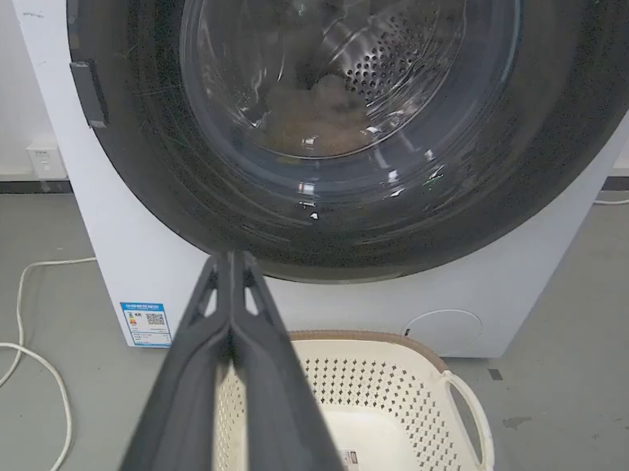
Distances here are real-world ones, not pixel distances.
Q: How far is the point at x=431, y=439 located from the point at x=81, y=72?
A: 580 millimetres or so.
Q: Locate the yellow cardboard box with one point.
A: I don't see a yellow cardboard box.
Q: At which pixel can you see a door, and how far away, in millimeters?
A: x=361, y=94, 449 millimetres
